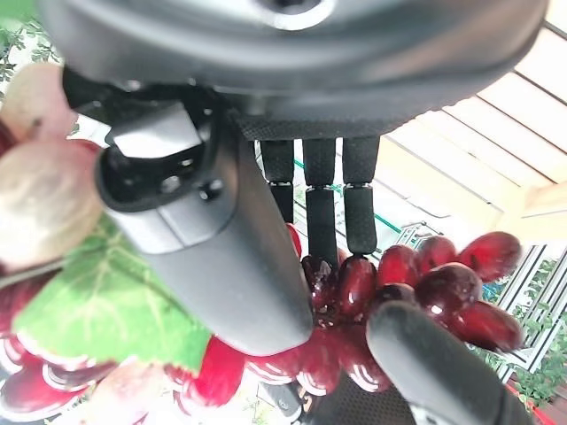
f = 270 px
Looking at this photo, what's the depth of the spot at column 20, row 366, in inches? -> Looks like 4.5 inches.
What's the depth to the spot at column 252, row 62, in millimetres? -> I'd estimate 43 millimetres.
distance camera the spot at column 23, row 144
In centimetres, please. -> I'd say 8.8 centimetres.
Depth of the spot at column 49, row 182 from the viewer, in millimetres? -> The camera is 87 millimetres from the spot at column 49, row 182.
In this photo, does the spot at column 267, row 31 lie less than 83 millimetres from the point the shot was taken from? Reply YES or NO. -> YES
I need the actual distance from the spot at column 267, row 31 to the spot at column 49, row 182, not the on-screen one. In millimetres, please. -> They're about 90 millimetres apart.
